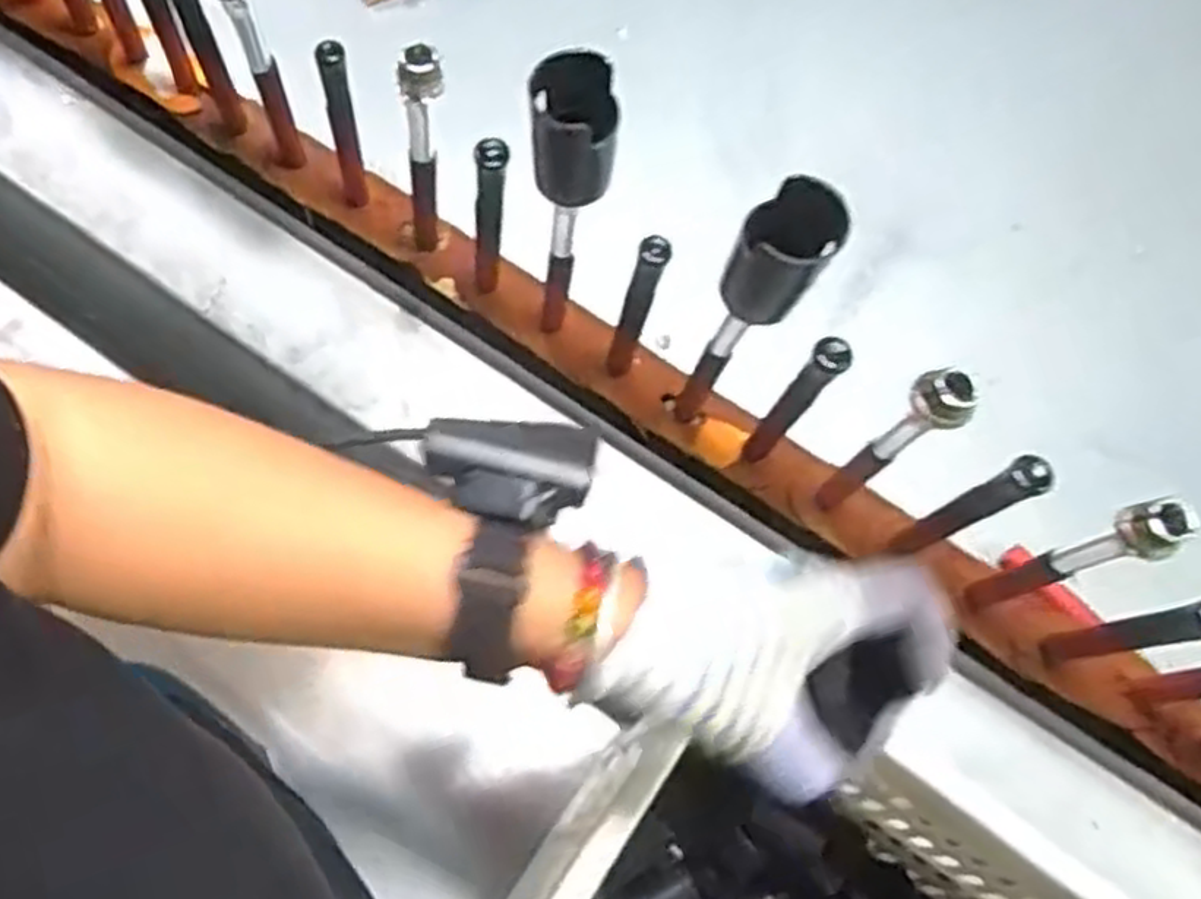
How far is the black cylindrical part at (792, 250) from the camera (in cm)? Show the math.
Endpoints: (834, 188), (730, 316)
Physical size ≈ 7.5 cm
Apparent size = sqrt((834 - 730)^2 + (316 - 188)^2) = 165 px
Focal length ≈ 990 px
Depth = focal length * physical size / apparent size = 990 * 7.5 / 165 = 45.0 cm
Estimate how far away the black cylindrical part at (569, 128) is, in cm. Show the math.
Endpoints: (571, 49), (579, 208)
Physical size ≈ 7.6 cm
Apparent size = sqrt((579 - 571)^2 + (208 - 49)^2) = 159 px
Depth = focal length * physical size / apparent size = 990 * 7.6 / 159 = 47.3 cm
